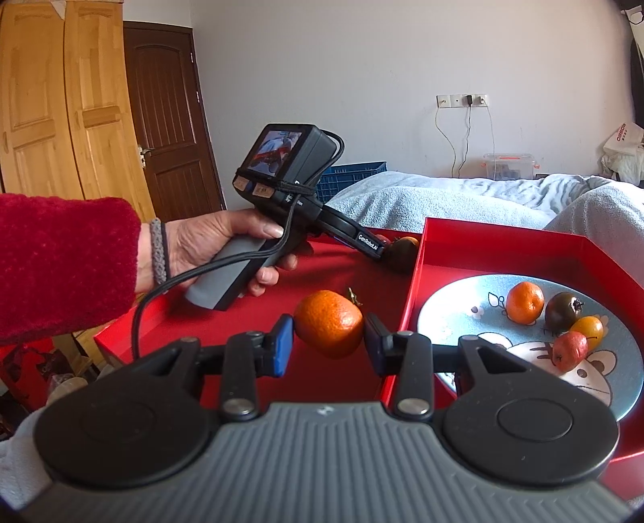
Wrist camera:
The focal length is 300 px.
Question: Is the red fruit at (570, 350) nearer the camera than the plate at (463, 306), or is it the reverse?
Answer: That's the red fruit.

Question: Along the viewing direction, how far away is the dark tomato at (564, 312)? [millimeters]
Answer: The camera is 202 mm from the dark tomato at (564, 312).

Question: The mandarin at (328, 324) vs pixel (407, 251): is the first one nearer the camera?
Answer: Yes

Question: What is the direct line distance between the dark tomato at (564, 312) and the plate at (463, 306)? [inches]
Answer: Close to 4.0 in.

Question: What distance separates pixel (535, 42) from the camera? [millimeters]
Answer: Depth: 1249 mm.

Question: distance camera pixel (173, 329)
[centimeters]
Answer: It's roughly 27.7 cm from the lens.

